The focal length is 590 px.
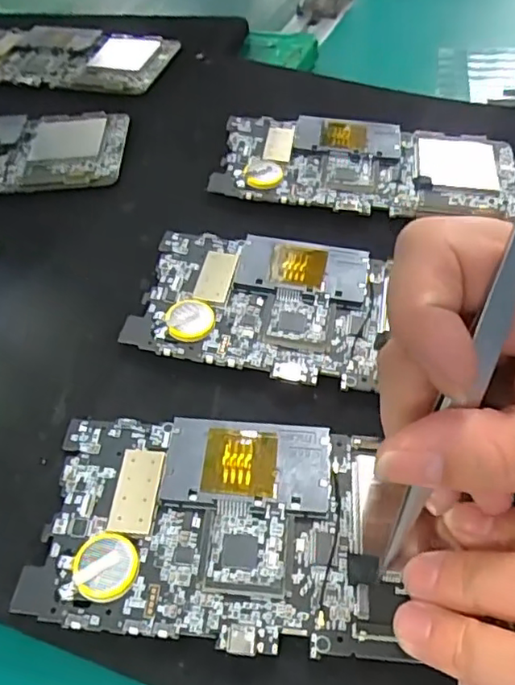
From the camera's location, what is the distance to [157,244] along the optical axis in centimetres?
28.3

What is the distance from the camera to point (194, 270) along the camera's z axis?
0.869ft

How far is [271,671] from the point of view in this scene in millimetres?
176

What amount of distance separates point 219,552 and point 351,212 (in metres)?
0.178

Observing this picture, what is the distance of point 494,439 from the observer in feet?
0.490

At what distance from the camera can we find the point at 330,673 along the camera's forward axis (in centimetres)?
17.4

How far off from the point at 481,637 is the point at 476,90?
402 millimetres

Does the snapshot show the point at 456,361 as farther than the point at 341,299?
No

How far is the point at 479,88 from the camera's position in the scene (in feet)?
1.439

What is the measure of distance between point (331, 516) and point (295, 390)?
0.055 metres

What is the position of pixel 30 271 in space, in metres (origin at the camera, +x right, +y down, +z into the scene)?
(-0.105, -0.033, 0.271)

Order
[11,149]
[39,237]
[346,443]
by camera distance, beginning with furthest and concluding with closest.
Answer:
[11,149] > [39,237] > [346,443]

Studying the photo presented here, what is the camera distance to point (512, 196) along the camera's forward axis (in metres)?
0.301

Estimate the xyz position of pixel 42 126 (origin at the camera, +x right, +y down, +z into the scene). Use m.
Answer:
(-0.126, -0.126, 0.344)

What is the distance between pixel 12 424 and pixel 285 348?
109 millimetres

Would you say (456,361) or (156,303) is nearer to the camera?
(456,361)

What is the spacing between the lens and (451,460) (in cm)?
15.0

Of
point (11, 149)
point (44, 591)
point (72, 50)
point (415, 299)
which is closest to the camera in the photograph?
point (415, 299)

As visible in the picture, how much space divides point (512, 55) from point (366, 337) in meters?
0.318

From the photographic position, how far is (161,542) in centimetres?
19.4

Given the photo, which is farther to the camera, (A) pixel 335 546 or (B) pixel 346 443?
(B) pixel 346 443

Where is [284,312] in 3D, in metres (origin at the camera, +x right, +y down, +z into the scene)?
(0.012, -0.013, 0.253)

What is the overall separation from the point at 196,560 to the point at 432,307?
4.36 inches
